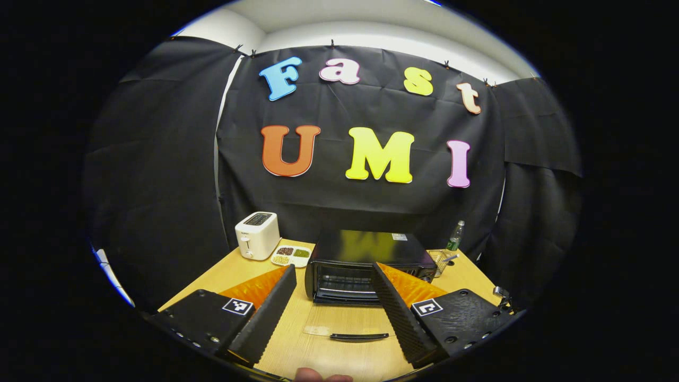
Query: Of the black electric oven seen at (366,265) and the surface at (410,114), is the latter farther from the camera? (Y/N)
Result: Y
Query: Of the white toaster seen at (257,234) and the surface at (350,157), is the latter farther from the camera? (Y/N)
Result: Y
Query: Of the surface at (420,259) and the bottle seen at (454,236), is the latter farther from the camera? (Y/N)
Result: Y
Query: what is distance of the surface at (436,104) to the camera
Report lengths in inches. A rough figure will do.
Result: 30 inches
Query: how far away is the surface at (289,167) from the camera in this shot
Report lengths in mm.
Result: 856 millimetres
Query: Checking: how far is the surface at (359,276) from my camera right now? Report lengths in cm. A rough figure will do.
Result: 49 centimetres
